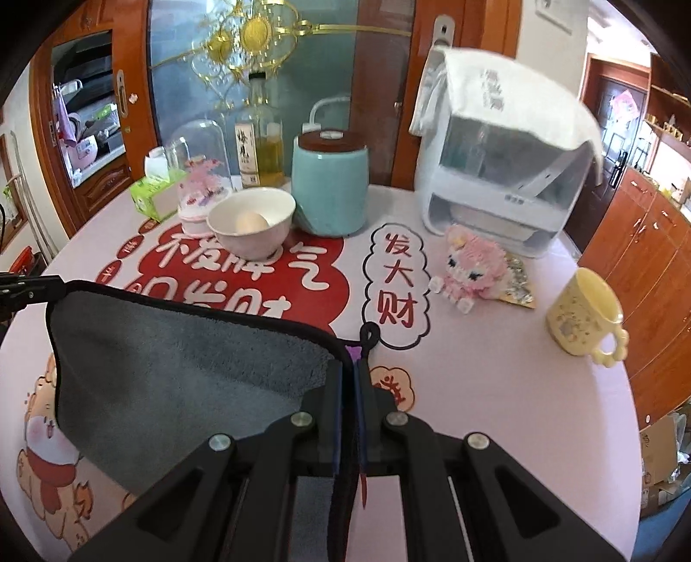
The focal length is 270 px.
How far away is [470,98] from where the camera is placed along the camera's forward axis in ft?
0.69

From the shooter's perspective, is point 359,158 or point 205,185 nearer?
point 359,158

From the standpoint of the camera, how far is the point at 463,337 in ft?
0.88

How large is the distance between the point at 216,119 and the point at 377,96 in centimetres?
36.6

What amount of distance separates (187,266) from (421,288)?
312 mm

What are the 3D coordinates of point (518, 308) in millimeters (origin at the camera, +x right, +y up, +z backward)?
(232, -15, -303)

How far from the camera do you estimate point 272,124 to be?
394 millimetres

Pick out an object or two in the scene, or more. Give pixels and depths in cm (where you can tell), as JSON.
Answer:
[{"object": "yellow mug", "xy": [582, 311]}, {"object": "table", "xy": [496, 389], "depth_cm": 22.7}, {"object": "bottle", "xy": [258, 134], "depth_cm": 38.5}]

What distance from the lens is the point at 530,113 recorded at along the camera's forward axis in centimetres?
20.1

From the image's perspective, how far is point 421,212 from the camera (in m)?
0.39

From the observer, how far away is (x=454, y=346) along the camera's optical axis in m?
0.26

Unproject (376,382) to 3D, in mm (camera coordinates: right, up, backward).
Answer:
(28, -78, -231)

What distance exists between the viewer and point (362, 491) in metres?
0.16

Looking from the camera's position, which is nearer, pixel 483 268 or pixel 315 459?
pixel 315 459

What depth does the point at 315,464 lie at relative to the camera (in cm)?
6.5

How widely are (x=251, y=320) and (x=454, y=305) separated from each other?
239mm

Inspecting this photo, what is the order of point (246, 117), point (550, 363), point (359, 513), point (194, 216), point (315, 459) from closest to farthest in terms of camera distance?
point (315, 459) < point (359, 513) < point (550, 363) < point (194, 216) < point (246, 117)

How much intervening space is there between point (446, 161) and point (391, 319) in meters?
0.22
